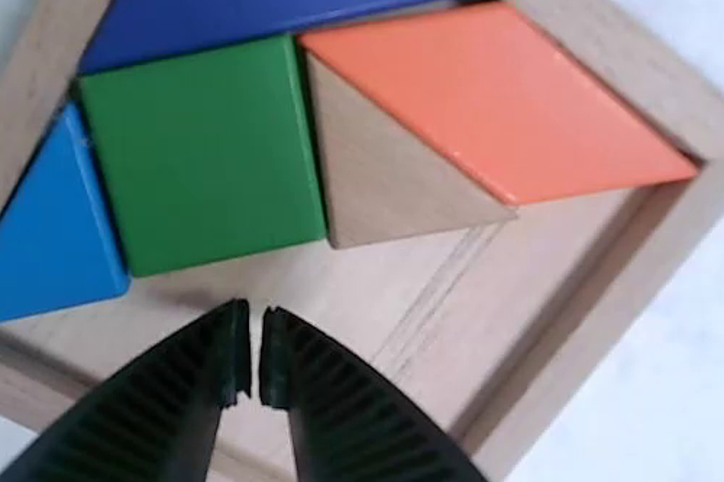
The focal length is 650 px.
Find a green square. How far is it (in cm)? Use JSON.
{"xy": [203, 149], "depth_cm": 11.4}
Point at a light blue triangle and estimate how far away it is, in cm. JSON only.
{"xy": [42, 243], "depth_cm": 11.8}
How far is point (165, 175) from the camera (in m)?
0.115
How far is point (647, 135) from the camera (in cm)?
11.8
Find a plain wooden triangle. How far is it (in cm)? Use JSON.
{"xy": [388, 193], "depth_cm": 11.9}
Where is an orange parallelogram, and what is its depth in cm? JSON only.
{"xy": [497, 93], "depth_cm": 11.5}
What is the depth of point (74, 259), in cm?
11.9
